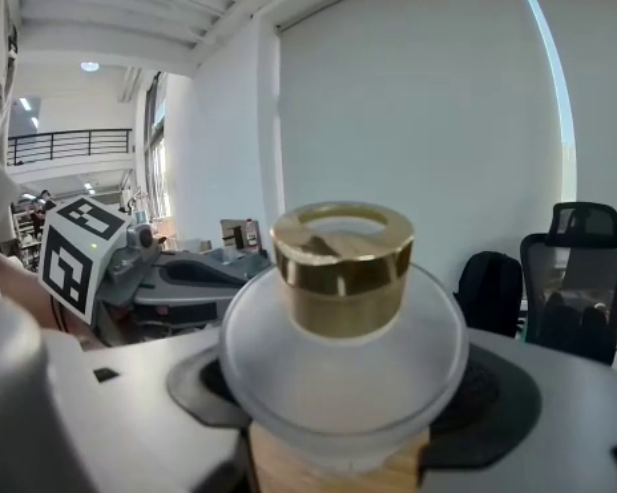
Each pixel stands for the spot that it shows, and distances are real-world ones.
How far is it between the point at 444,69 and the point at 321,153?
0.93 metres

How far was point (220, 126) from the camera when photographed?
1.59 meters

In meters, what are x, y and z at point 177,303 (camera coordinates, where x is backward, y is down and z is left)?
(-0.158, 0.049, 0.110)

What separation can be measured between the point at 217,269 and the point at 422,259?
1157 mm

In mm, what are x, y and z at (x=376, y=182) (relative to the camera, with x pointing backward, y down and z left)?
(-1116, -382, -405)

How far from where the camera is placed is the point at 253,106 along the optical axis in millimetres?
1279

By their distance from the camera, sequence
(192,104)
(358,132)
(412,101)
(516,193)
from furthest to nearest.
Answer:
(192,104) → (358,132) → (412,101) → (516,193)

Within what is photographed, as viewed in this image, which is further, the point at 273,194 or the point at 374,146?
the point at 273,194

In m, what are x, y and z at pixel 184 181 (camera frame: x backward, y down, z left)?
(-2.349, -0.778, 1.601)

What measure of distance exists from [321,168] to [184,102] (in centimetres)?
219.8

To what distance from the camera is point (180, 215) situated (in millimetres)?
2697

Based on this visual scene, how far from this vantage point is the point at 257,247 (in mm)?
1468

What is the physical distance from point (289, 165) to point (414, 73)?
3.495ft

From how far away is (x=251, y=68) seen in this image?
1203mm

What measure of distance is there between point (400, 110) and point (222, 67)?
169.8 cm

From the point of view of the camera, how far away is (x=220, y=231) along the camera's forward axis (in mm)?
1964

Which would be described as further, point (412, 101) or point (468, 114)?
point (412, 101)

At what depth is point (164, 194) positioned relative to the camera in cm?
383.9

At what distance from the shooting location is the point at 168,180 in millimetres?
2805

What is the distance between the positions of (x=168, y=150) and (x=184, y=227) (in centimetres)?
120.9

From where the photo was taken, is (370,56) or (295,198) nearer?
(370,56)

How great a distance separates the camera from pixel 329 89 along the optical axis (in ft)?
3.66

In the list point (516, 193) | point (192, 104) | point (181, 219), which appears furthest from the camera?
point (181, 219)
